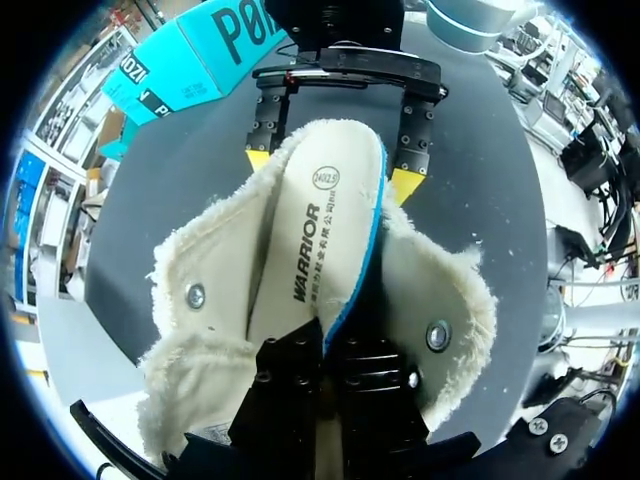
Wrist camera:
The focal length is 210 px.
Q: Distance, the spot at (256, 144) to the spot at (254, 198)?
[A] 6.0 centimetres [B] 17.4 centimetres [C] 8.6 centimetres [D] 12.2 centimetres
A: A
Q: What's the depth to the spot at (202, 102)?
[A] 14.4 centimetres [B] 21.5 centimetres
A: B
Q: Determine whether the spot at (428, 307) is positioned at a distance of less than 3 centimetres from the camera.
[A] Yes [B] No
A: B
